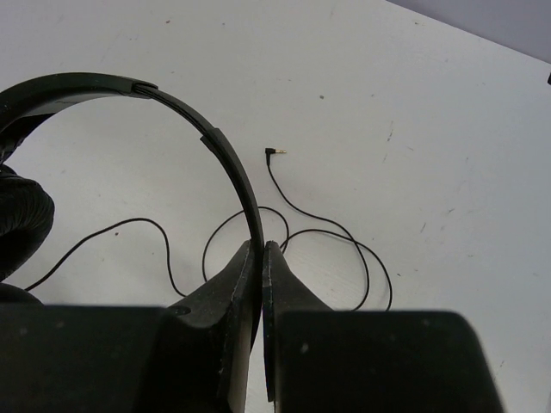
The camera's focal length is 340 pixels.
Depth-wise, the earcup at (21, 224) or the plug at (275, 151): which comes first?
Pretty sure it's the earcup.
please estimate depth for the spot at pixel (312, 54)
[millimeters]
Its depth is about 512 mm.
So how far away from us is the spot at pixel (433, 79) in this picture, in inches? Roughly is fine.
That's 19 in.
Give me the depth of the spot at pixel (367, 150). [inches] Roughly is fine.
18 in or so.
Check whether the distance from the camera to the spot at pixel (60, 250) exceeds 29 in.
No.
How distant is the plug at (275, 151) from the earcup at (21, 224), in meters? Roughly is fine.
Around 0.34 m, point to point.
